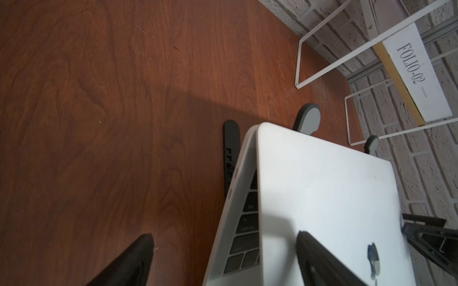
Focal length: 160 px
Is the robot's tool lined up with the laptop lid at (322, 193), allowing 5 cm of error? nope
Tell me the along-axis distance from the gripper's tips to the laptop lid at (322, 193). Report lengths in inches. Approx. 1.3 in.
